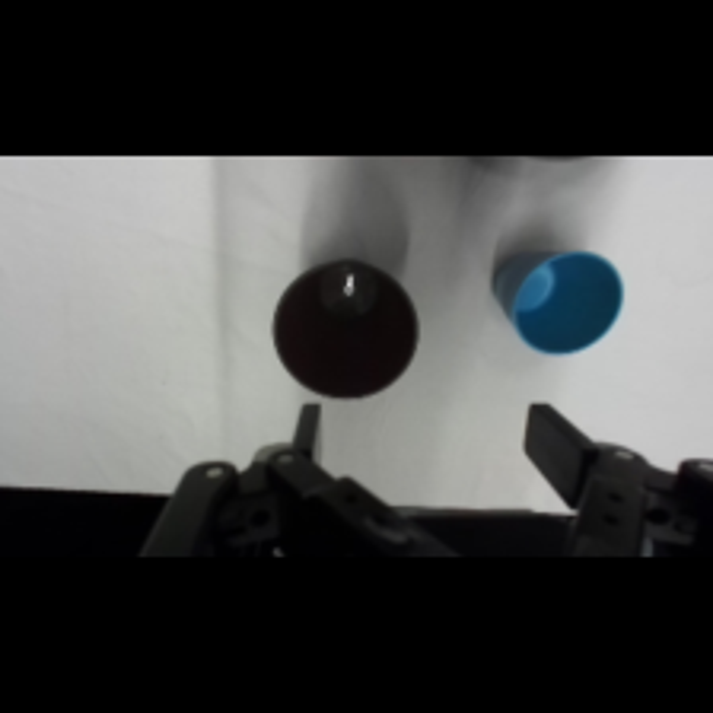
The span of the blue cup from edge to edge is 84 mm.
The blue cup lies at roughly 348 mm from the camera.
